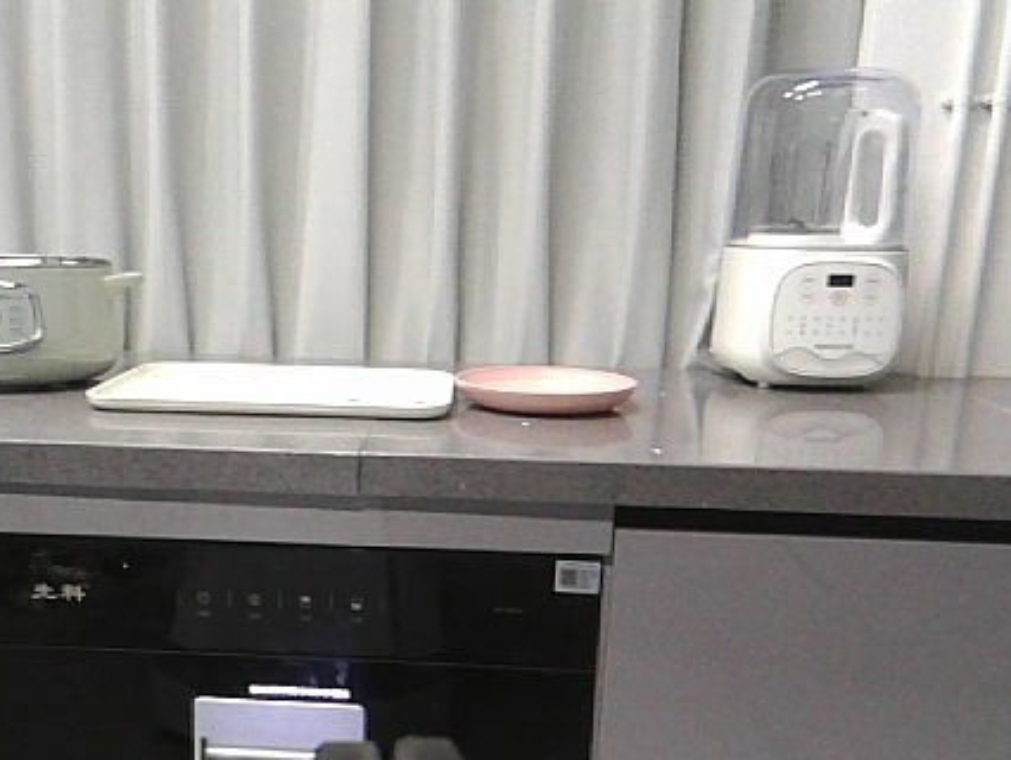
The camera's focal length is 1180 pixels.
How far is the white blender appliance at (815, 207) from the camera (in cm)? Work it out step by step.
Real size ≈ 36.4 cm
Edges: (802, 386), (825, 74)
Size in pixels = √((825 − 802)² + (386 − 74)²) = 313 px
Distance from the camera = focal length × real size ÷ size in pixels = 1180 × 36.4 ÷ 313 = 137.2 cm
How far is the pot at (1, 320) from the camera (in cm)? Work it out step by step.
Real size ≈ 13.6 cm
Edges: (1, 257), (1, 385)
Size in pixels = 385 − 257 = 128 px
Distance from the camera = focal length × real size ÷ size in pixels = 1180 × 13.6 ÷ 128 = 125.4 cm
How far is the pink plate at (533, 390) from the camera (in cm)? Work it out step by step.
Real size ≈ 17.8 cm
Edges: (461, 390), (632, 390)
Size in pixels = 632 − 461 = 171 px
Distance from the camera = focal length × real size ÷ size in pixels = 1180 × 17.8 ÷ 171 = 122.8 cm
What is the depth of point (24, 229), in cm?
166.9
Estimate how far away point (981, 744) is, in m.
1.071
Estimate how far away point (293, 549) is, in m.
1.077
